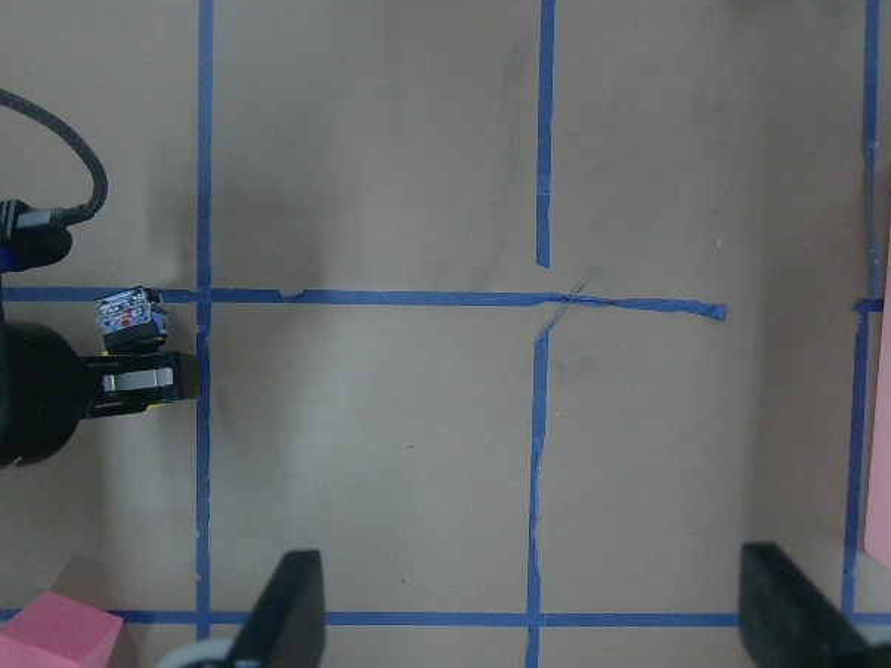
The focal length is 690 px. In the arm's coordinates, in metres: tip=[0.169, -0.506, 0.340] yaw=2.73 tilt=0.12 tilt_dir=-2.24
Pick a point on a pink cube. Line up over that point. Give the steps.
Pink cube: at (56, 631)
Where the gripper would land: (483, 403)
Error right in the picture ~ -0.292 m
Error up in the picture ~ -0.144 m
Picture right, in the arm's axes = (cos(yaw), sin(yaw)) = (cos(2.73), sin(2.73)) = (-0.916, 0.400)
Picture up, in the arm's axes = (-sin(yaw), cos(yaw)) = (-0.400, -0.916)
Move = error right * picture right + error up * picture up = -0.292 * (-0.916, 0.400) + (-0.144) * (-0.400, -0.916) = (0.325, 0.015) m
Goal = tip + move = (0.169, -0.506) + (0.325, 0.015) = (0.494, -0.491) m
Distance to move = sqrt(0.325**2 + 0.015**2) = 0.325 m
Lined up before the move (within 0.02 m)? 0.325 >= 0.02, so no
